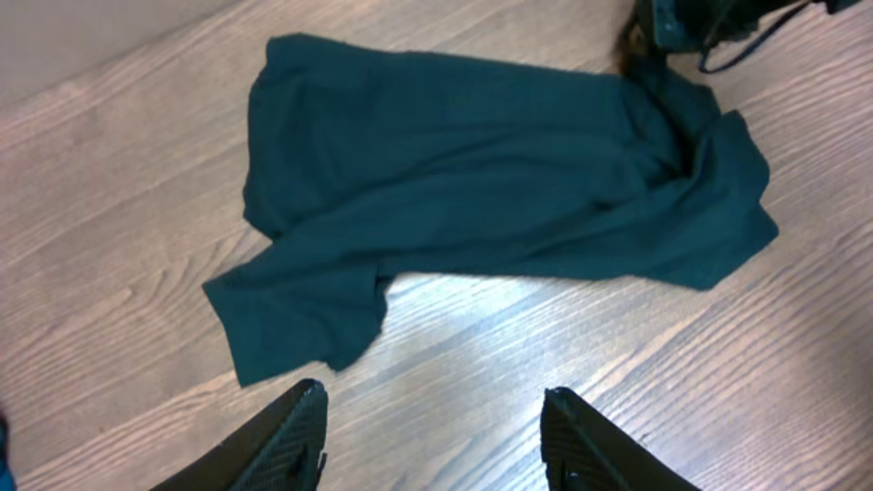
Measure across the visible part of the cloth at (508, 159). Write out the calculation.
Physical size ≈ 49.2 cm
Endpoints: (246, 217), (720, 113)
Apparent size = √((720 − 246)² + (217 − 113)²) = 485 px
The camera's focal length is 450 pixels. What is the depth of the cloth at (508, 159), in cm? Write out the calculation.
Distance from the camera = focal length × physical size / apparent size = 450 × 49.2 / 485 = 45.6 cm
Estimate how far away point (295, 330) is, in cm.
42.5
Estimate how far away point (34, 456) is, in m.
0.417
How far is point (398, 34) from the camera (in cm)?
49.3
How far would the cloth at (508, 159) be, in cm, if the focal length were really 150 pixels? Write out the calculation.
Distance from the camera = focal length × physical size / apparent size = 150 × 49.2 / 485 = 15.2 cm
